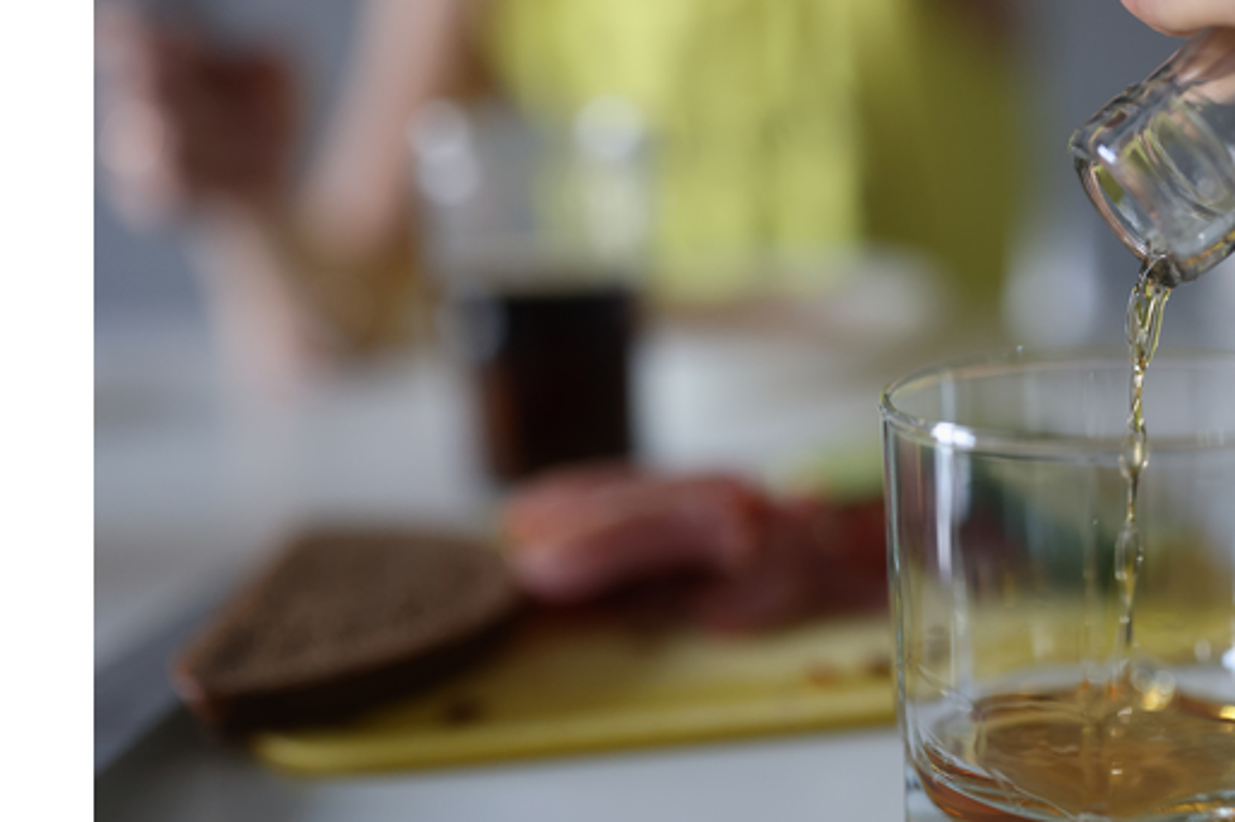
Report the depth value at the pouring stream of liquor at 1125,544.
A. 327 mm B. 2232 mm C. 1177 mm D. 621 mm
A

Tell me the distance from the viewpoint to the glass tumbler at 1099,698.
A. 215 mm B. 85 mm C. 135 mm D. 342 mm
D

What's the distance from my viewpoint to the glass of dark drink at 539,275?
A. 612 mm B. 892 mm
A

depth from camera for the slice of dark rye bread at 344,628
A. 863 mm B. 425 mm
B

